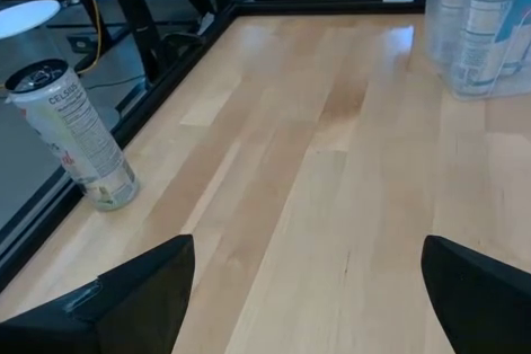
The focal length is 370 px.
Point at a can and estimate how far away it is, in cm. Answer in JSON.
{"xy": [49, 95], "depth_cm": 30.1}
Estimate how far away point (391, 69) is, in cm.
51.1
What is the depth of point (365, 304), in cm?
29.0
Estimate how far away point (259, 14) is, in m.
0.711
